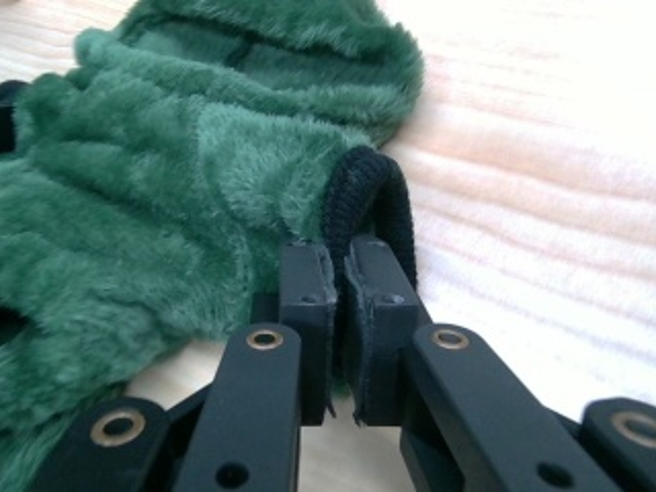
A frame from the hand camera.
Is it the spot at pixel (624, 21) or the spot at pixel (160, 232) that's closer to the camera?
The spot at pixel (160, 232), I think.
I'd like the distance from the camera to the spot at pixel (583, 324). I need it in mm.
Close to 106 mm.
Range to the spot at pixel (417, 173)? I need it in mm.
135 mm or so.
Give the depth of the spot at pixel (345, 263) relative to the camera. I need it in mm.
Somewhere near 90 mm.
